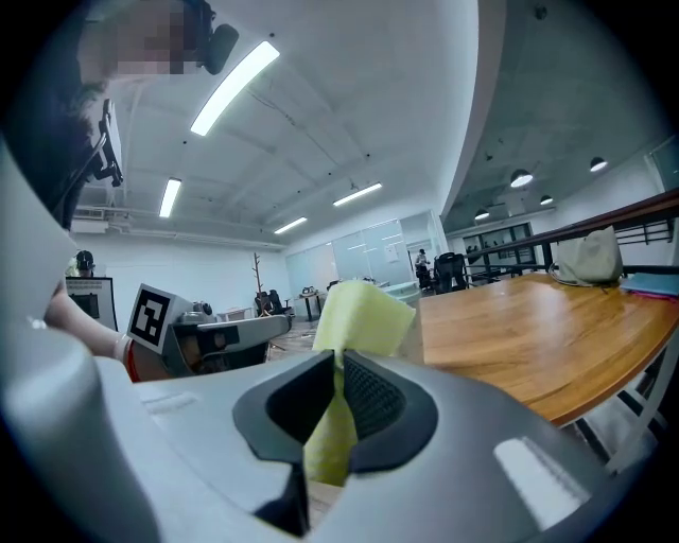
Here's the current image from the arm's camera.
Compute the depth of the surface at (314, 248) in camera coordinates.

531.5 cm

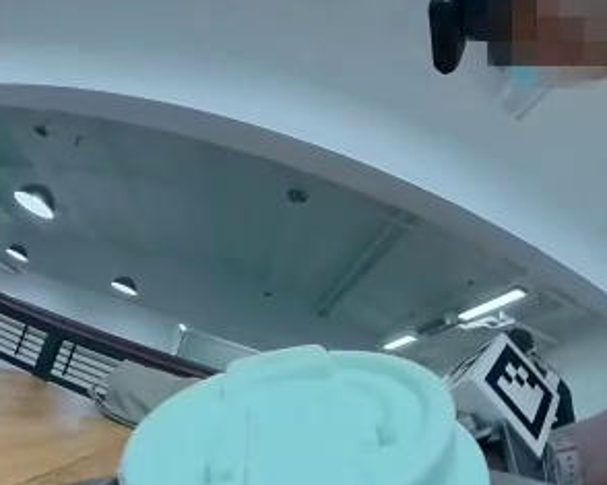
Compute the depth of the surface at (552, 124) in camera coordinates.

217.2 cm

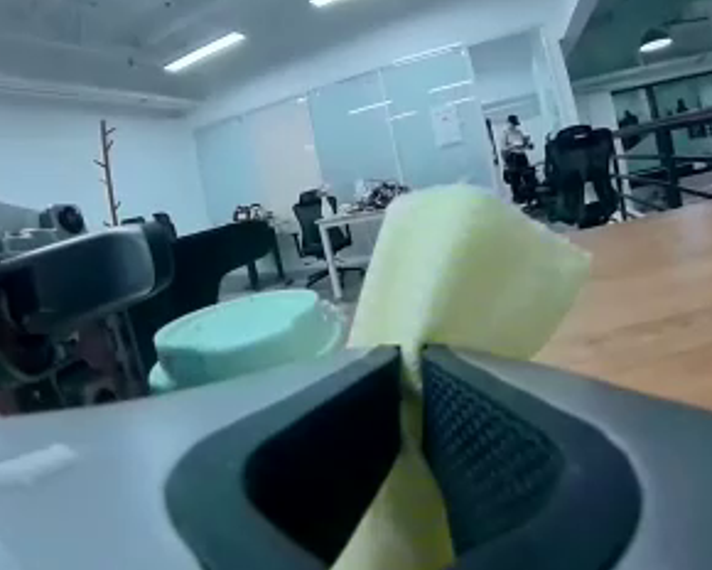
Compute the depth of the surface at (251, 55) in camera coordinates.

441.9 cm

